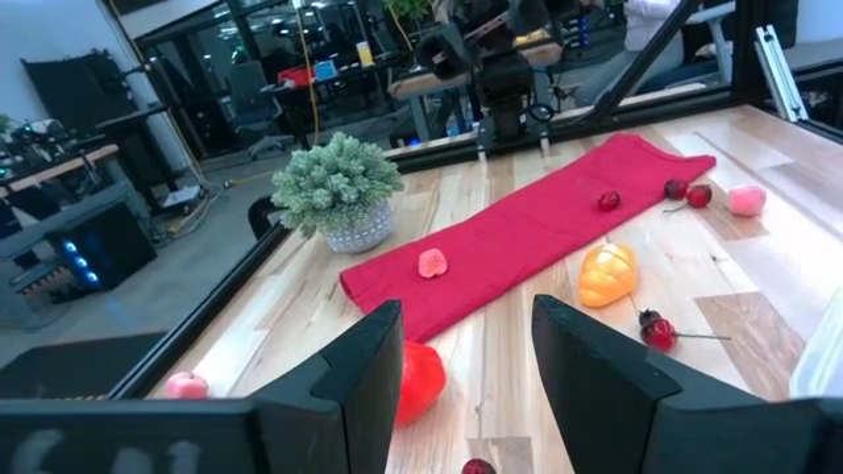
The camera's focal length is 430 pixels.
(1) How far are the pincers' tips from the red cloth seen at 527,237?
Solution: The red cloth seen at 527,237 lies roughly 14.6 inches from the fingertips.
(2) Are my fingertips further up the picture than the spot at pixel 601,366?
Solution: Yes.
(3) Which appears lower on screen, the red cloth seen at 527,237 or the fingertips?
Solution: The fingertips are lower in the picture.
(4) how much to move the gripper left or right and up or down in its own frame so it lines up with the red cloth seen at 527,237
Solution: The sideways and vertical offset from the gripper's axis to the red cloth seen at 527,237 is 3.9 inches right and 3.9 inches down.
